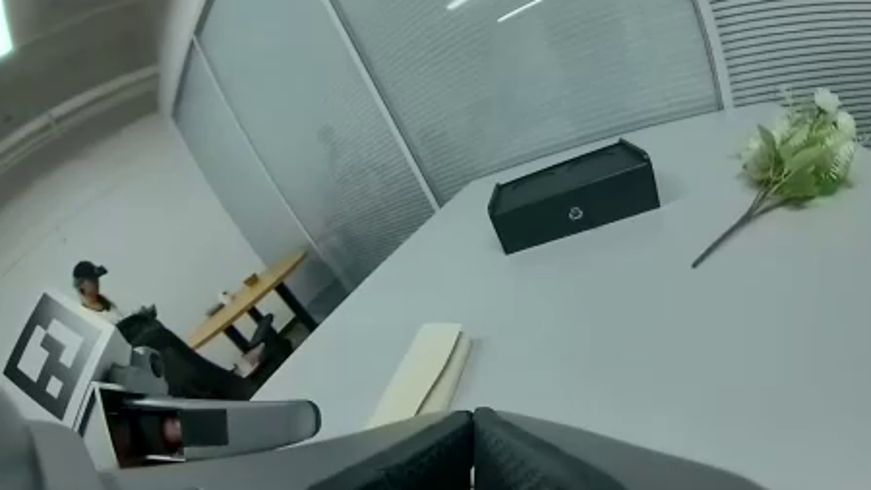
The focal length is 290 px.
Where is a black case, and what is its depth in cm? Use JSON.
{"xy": [573, 196], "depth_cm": 39.9}
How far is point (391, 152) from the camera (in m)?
1.195
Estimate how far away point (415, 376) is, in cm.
28.4
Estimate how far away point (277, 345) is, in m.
1.258
